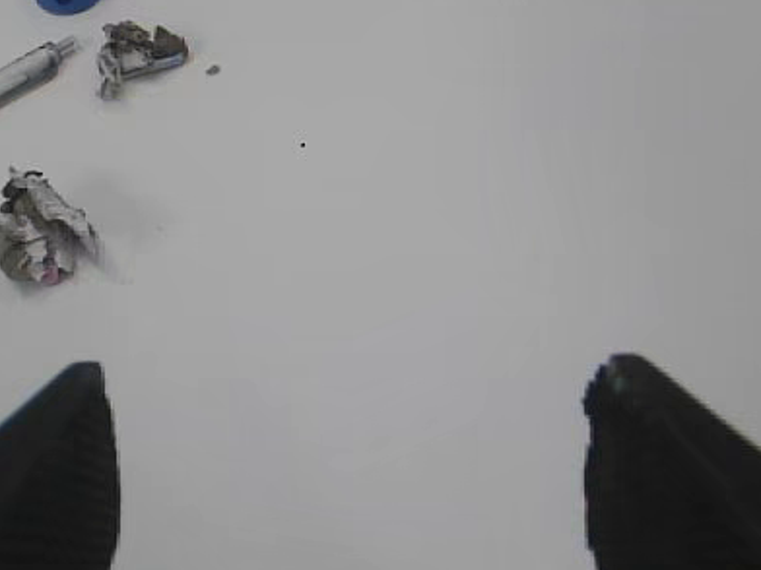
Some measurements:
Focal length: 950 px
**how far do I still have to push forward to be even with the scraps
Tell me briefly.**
Around 24.0 centimeters forward.

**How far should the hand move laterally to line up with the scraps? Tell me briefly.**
Best guess: 11.5 centimeters to the left.

